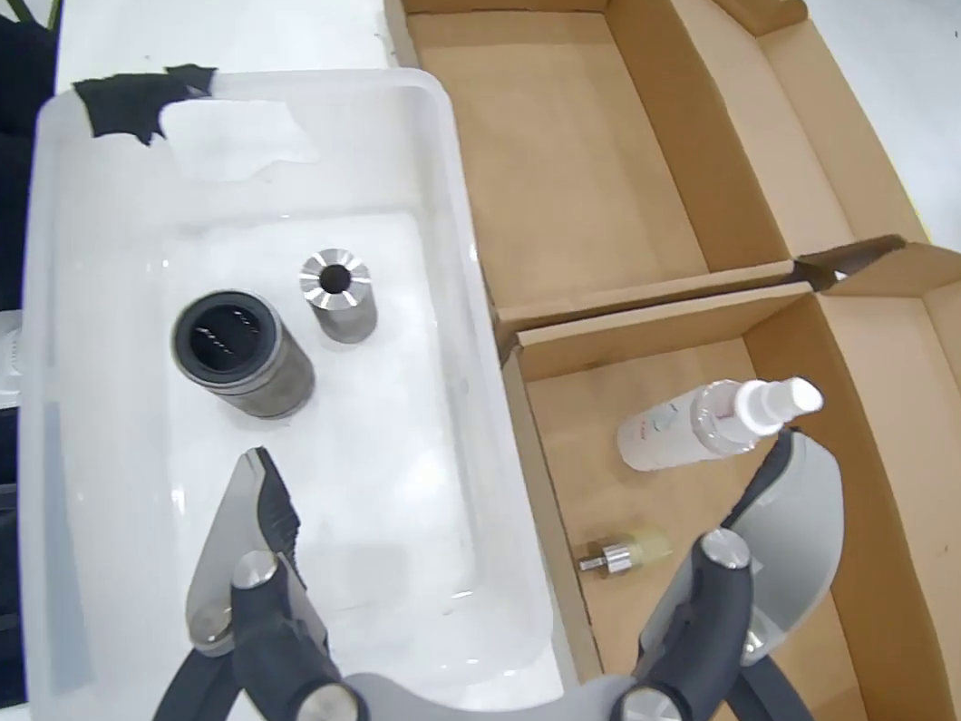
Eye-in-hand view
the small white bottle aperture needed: 4 cm.
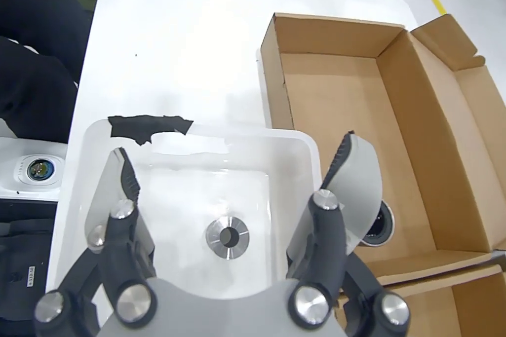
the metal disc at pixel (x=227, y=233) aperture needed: 4 cm.
